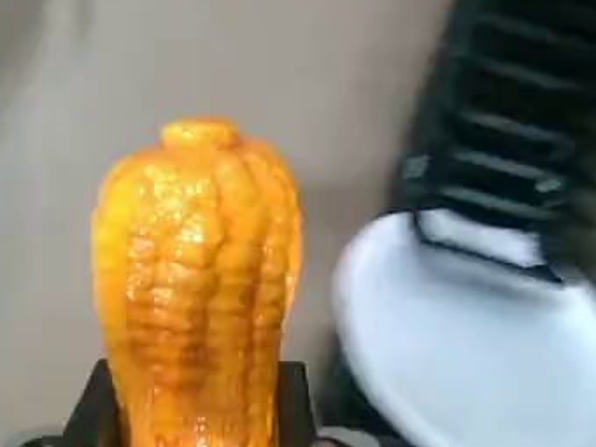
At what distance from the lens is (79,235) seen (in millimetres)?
481

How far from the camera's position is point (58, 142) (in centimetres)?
45.4

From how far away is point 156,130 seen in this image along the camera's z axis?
0.456 metres

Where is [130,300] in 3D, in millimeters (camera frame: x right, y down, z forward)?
(-33, 15, 133)

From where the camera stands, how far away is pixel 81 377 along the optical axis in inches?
20.65

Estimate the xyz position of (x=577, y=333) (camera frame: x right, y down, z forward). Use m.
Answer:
(0.179, 0.070, 0.462)

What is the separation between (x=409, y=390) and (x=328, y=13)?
23.7cm

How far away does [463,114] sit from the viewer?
429mm

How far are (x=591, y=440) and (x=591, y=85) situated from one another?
211 mm

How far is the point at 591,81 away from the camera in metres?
0.435

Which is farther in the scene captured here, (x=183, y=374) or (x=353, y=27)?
(x=353, y=27)

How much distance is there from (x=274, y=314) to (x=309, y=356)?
394mm

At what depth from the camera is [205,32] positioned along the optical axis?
435 mm

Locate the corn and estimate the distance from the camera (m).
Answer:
[197,256], 0.131 m

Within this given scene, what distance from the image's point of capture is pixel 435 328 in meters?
0.442

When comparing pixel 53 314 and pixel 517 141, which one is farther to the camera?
pixel 53 314

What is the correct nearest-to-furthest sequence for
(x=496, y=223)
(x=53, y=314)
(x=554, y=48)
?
1. (x=554, y=48)
2. (x=496, y=223)
3. (x=53, y=314)

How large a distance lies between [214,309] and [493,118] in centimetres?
33.9
